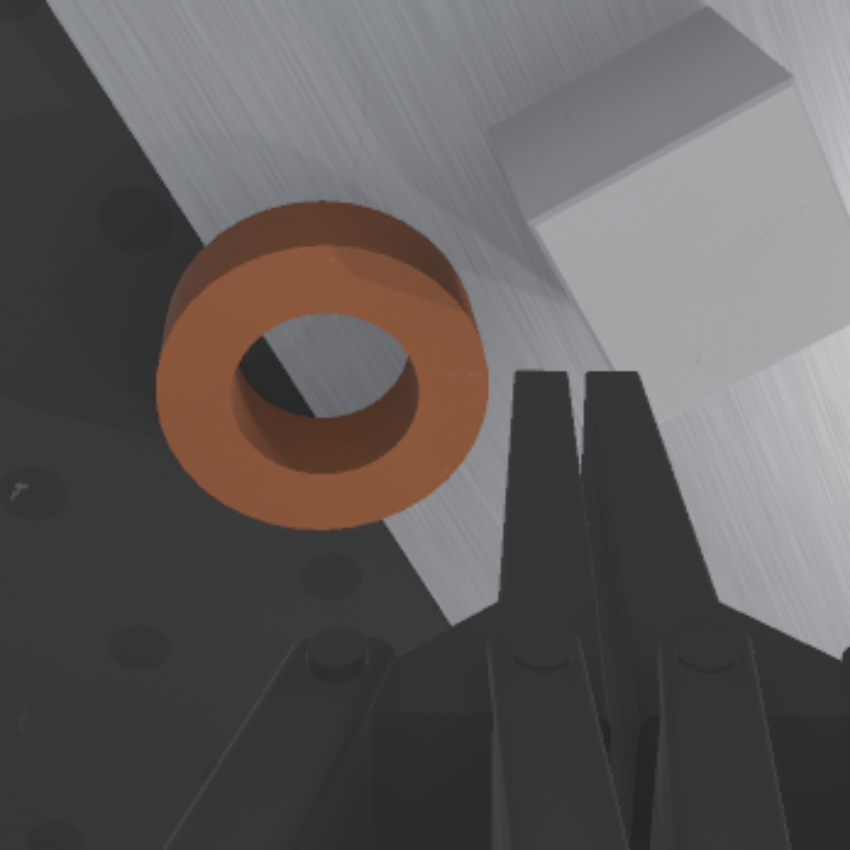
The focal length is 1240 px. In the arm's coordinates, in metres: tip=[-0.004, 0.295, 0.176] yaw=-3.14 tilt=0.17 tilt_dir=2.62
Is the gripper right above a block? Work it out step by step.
Block: pixel (690, 211)
Spot straight below the gripper: (478, 191)
Offset right in the image ~ 0.025 m
Offset up in the image ~ 0.013 m
Image right, in the arm's axes = (cos(yaw), sin(yaw)) = (cos(-3.14), sin(-3.14)) = (-1.000, -0.002)
Image up, in the arm's axes = (-sin(yaw), cos(yaw)) = (0.002, -1.000)
Move = offset right * image right + offset up * image up = 0.025 * (-1.000, -0.002) + 0.013 * (0.002, -1.000) = (-0.025, -0.013) m
Goal = tip + move = (-0.004, 0.295) + (-0.025, -0.013) = (-0.029, 0.282) m
Length of the move = sqrt((-0.025)**2 + (-0.013)**2) = 0.028 m
Lined up (within 0.02 m)? 0.028 >= 0.02, so no
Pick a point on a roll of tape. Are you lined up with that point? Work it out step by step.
Roll of tape: pixel (304, 450)
Spot straight below the gripper: (478, 191)
Offset right in the image ~ -0.034 m
Offset up in the image ~ -0.044 m
Image right, in the arm's axes = (cos(yaw), sin(yaw)) = (cos(-3.14), sin(-3.14)) = (-1.000, -0.002)
Image up, in the arm's axes = (-sin(yaw), cos(yaw)) = (0.002, -1.000)
Move = offset right * image right + offset up * image up = -0.034 * (-1.000, -0.002) + (-0.044) * (0.002, -1.000) = (0.034, 0.044) m
Goal = tip + move = (-0.004, 0.295) + (0.034, 0.044) = (0.030, 0.339) m
Length of the move = sqrt(0.034**2 + 0.044**2) = 0.056 m
Lined up (within 0.02 m)? 0.056 >= 0.02, so no
